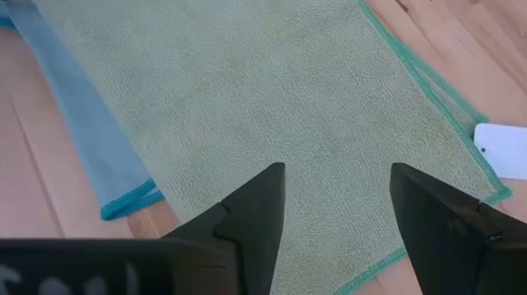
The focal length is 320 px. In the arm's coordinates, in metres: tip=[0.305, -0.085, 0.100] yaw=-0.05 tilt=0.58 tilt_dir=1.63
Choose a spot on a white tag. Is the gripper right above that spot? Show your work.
White tag: at (512, 153)
Going straight down, the gripper lands at: (334, 181)
Gap right in the picture ≈ 0.122 m
Gap up in the picture ≈ 0.020 m
Picture right, in the arm's axes = (cos(yaw), sin(yaw)) = (cos(-0.05), sin(-0.05)) = (0.999, -0.050)
Picture up, in the arm's axes = (-sin(yaw), cos(yaw)) = (0.050, 0.999)
Move = gap right * picture right + gap up * picture up = 0.122 * (0.999, -0.050) + 0.020 * (0.050, 0.999) = (0.123, 0.014) m
New position = tip + move = (0.305, -0.085) + (0.123, 0.014) = (0.428, -0.071) m
Distance to move = sqrt(0.123^2 + 0.014^2) = 0.124 m
Lined up (within 0.02 m)? 0.124 >= 0.02, so no
